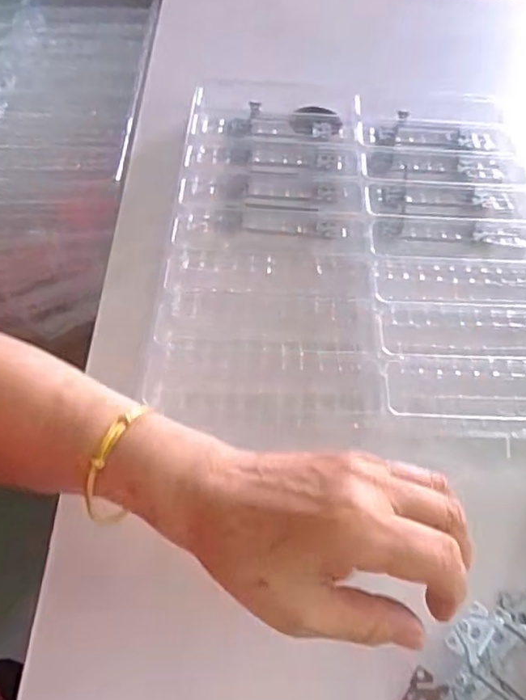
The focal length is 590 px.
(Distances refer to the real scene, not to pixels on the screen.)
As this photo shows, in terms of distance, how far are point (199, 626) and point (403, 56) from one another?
2.794ft

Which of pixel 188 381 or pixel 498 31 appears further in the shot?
pixel 498 31

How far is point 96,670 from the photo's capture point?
0.345m

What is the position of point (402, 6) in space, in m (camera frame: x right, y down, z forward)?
(0.211, -0.503, 0.876)

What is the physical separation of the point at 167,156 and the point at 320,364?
0.344m

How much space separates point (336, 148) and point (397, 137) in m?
0.082

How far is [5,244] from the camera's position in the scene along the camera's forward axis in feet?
2.325

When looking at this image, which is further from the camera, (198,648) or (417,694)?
(198,648)

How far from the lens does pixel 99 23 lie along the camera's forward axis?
0.823 m

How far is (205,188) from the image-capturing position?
59.0 cm

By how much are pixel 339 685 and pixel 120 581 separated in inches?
5.76

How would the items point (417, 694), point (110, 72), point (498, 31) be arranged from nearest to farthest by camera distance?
point (417, 694)
point (110, 72)
point (498, 31)

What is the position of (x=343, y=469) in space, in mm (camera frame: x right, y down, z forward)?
(39, 56, 270)

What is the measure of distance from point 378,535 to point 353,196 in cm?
39.1

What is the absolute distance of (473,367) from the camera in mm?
449

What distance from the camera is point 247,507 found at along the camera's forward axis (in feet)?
0.880

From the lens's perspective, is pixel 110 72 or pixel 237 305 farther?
pixel 110 72

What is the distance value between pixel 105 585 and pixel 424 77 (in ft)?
2.810

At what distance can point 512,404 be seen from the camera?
0.431 meters

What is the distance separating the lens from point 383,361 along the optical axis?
1.468 ft

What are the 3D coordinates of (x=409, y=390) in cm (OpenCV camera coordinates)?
(11.5, 3.2, 44.3)

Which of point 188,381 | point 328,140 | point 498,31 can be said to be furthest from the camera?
point 498,31

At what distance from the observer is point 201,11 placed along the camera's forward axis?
87.6 centimetres
